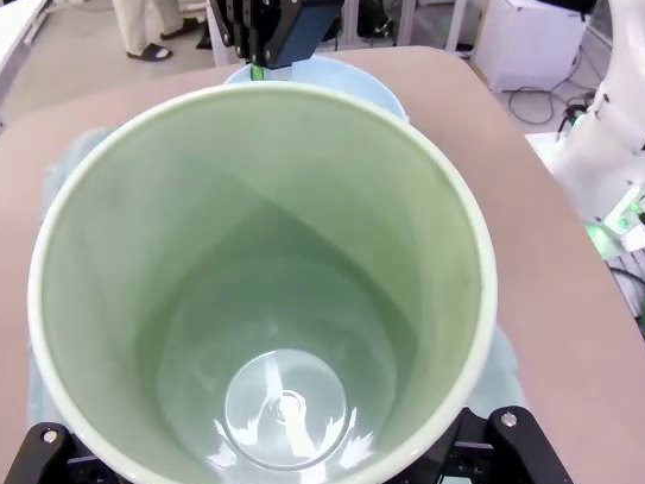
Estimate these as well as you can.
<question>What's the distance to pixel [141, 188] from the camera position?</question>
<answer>Close to 112 mm.</answer>
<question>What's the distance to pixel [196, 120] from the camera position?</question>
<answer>Close to 110 mm.</answer>
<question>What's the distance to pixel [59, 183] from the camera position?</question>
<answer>Close to 362 mm.</answer>
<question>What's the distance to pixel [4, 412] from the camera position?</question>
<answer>Close to 243 mm.</answer>
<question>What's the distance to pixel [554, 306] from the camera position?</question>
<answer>Close to 312 mm.</answer>
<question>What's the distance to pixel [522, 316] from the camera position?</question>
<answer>Close to 306 mm.</answer>
